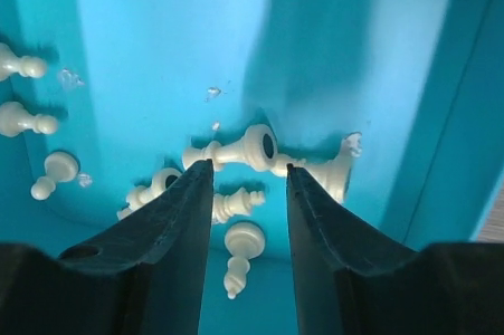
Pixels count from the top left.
Does the blue tray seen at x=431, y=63 appear on the left or right relative to the tool tip? Answer: I'd say right.
Does the off-white chessman seen at x=12, y=118 appear on the left or right relative to the tool tip? Answer: I'd say left.
How far is the off-white pawn seen at x=244, y=236 displaced sideways from the gripper fingers (cm)? Answer: It comes to 0.3 cm to the left.
